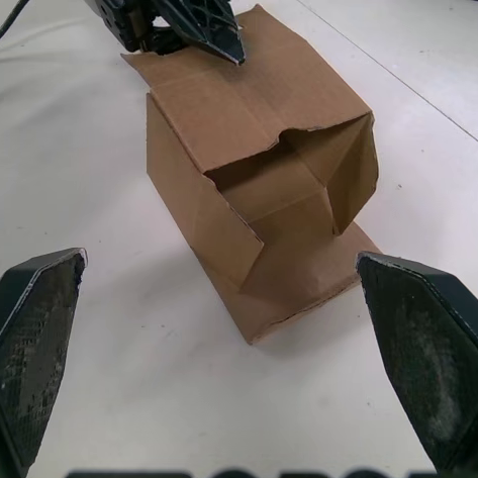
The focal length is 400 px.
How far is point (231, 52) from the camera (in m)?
0.203
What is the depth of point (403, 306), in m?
0.081
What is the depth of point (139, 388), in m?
0.184
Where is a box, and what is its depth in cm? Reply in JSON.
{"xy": [291, 186], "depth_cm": 25.4}
